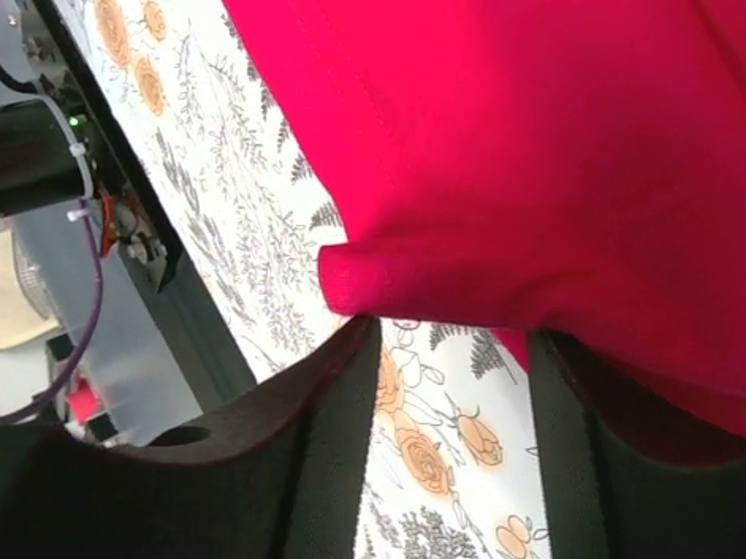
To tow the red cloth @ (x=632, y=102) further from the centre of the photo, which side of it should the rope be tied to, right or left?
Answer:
right
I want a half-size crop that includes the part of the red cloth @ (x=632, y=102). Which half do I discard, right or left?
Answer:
left
